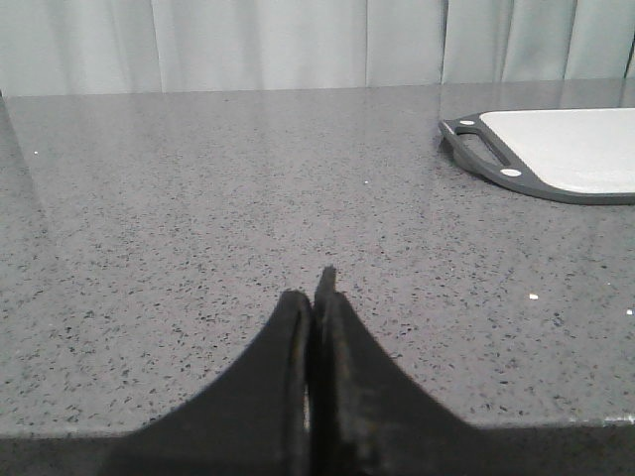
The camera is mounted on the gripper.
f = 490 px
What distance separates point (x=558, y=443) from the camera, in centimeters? I'd say 18.6 cm.
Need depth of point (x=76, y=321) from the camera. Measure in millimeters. I'd say 250 mm.
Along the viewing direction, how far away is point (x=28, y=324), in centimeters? Around 25.0 cm.
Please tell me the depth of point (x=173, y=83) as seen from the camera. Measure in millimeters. Estimated at 756 mm.
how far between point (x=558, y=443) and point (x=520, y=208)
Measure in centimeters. 19.8 cm
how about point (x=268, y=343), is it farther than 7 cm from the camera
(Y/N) Y
